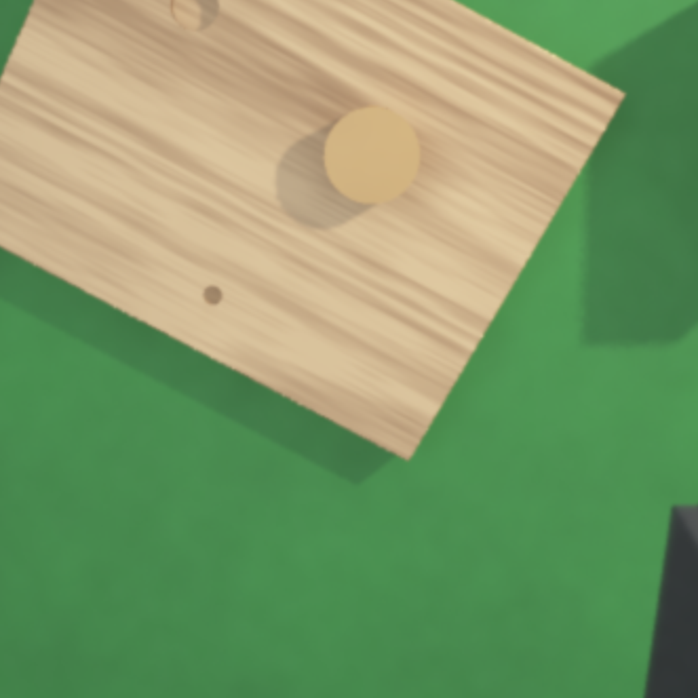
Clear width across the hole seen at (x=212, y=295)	0.007m
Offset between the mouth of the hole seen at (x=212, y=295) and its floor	0.004m
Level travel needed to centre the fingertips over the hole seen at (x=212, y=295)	0.045m
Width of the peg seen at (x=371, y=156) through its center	0.031m
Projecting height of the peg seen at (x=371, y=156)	0.012m
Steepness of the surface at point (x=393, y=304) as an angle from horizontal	0 deg
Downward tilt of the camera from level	75 deg
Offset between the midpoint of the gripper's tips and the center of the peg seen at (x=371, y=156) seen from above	0.031m
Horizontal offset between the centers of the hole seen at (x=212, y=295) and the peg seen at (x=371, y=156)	0.073m
